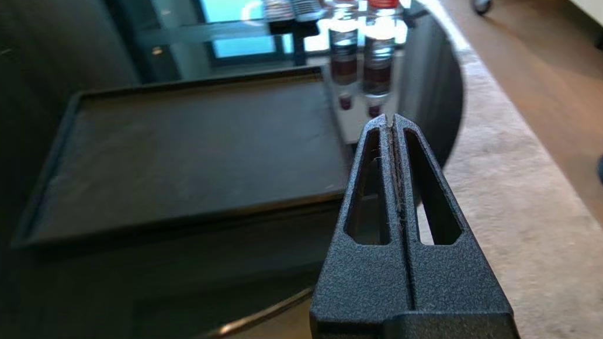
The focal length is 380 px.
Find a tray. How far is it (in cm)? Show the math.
Position in the image: (179, 154)
Edge pixels: (41, 173), (341, 137)
Size in pixels = √((341 - 41)² + (173 - 137)²) = 302 px
Actual size ≈ 37.1 cm
Distance = focal length · actual size / size in pixels = 380 · 37.1 / 302 = 46.7 cm
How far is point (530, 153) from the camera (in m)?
1.11
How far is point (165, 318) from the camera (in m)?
0.36
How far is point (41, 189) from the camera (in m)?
0.45
